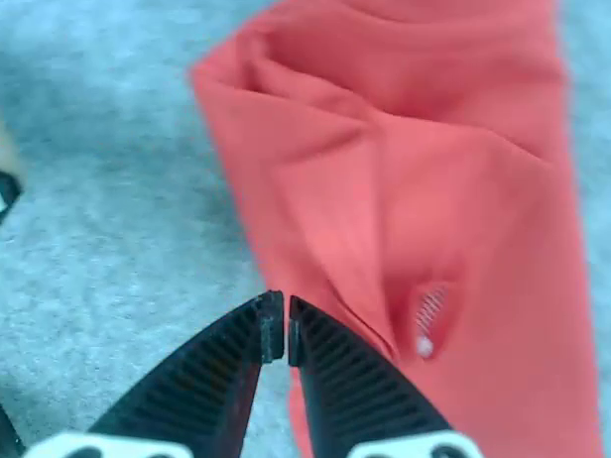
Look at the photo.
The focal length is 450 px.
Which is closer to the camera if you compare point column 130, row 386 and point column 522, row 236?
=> Point column 522, row 236.
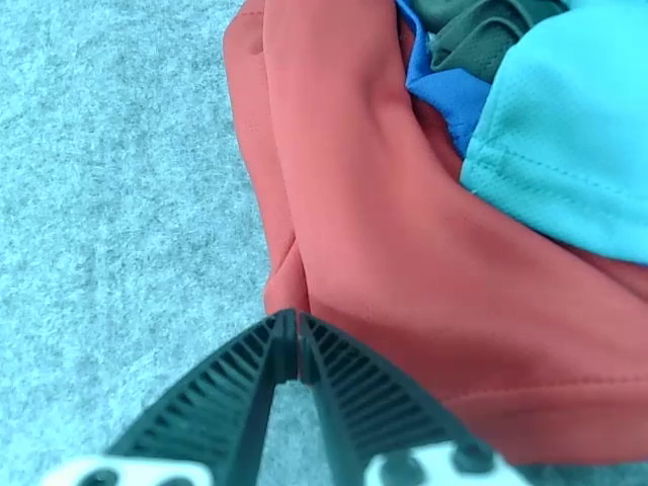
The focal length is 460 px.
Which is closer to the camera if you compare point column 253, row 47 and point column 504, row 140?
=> Point column 504, row 140.
